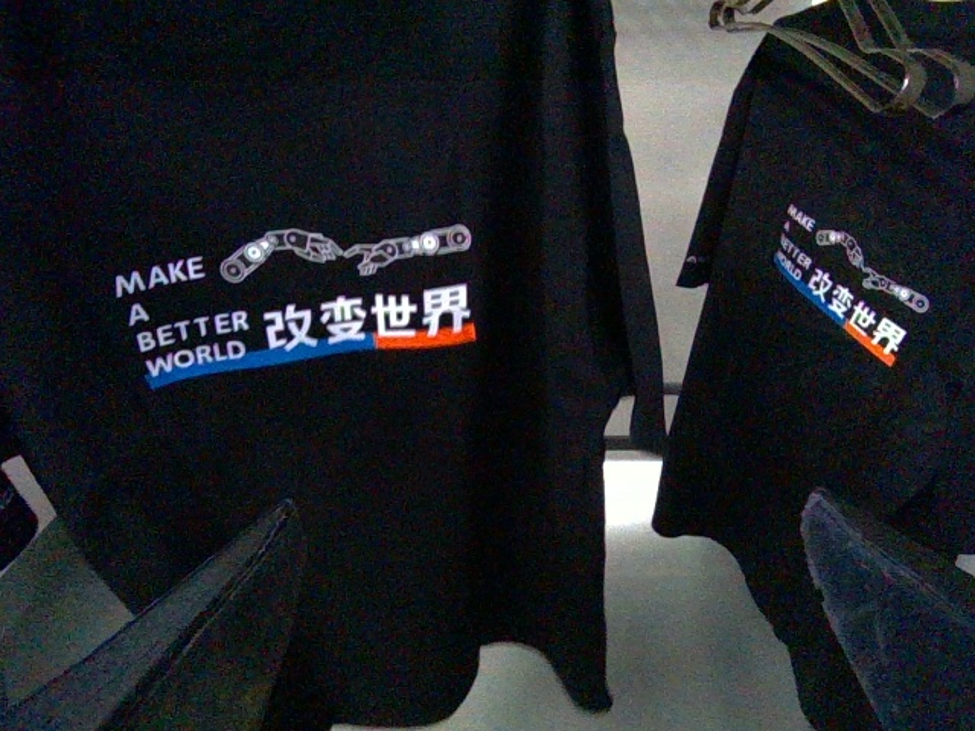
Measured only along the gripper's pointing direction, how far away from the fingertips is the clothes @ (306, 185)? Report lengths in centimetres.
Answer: 30.4 centimetres
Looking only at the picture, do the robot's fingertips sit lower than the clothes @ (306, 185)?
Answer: yes
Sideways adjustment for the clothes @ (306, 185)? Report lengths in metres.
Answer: left 0.121 metres
